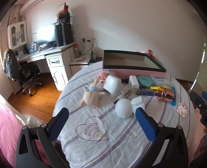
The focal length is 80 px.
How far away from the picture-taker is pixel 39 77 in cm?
165.3

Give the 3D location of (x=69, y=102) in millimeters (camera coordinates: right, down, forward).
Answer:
(-95, 51, 209)

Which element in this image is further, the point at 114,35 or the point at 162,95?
the point at 114,35

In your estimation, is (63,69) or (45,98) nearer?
(63,69)

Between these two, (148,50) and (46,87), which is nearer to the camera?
(148,50)

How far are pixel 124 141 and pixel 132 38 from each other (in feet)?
4.868

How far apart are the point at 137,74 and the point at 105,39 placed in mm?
1217

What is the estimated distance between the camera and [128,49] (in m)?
1.320

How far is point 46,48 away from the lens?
1108mm

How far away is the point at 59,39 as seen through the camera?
0.925 metres

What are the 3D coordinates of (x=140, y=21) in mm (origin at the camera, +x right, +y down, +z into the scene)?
(654, -1102, 970)

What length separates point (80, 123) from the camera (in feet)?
0.519

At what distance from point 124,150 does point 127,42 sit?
147.9cm

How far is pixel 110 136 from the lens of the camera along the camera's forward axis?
0.136 m

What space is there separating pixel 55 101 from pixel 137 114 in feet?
4.252

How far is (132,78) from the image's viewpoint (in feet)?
0.816

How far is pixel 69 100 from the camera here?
212 millimetres
